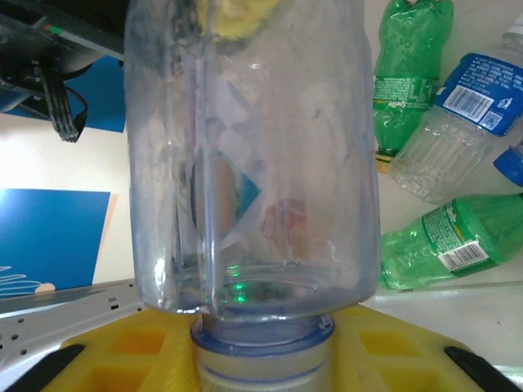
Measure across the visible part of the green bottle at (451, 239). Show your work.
Actual span ≈ 6.0 cm
Edges: (442, 205), (461, 276)
Apparent span = √((461 - 442)² + (276 - 205)²) = 73 px
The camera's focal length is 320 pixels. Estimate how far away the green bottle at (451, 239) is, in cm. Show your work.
Distance = focal length · actual span / apparent span = 320 · 6.0 / 73 = 26.3 cm
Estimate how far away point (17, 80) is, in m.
0.139
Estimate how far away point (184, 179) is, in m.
0.071
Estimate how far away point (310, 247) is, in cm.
7.2
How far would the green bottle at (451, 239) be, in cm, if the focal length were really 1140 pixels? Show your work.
Distance = focal length · actual span / apparent span = 1140 · 6.0 / 73 = 93.7 cm
